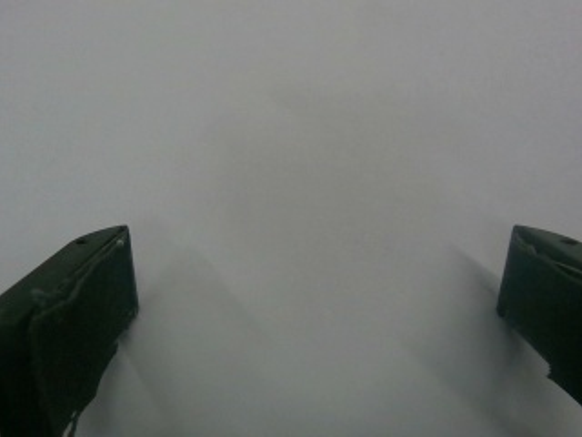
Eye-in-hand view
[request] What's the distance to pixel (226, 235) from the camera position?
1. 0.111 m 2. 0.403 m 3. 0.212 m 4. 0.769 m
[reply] 1.
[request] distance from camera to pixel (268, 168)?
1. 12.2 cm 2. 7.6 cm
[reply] 1.
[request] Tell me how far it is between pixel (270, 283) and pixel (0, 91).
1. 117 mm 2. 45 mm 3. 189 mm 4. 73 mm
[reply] 1.
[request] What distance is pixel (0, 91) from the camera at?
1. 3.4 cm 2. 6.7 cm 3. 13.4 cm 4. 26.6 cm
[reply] 3.
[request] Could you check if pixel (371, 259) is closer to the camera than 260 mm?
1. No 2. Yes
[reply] 2.
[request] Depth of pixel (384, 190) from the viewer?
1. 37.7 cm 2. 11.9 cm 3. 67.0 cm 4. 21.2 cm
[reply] 2.
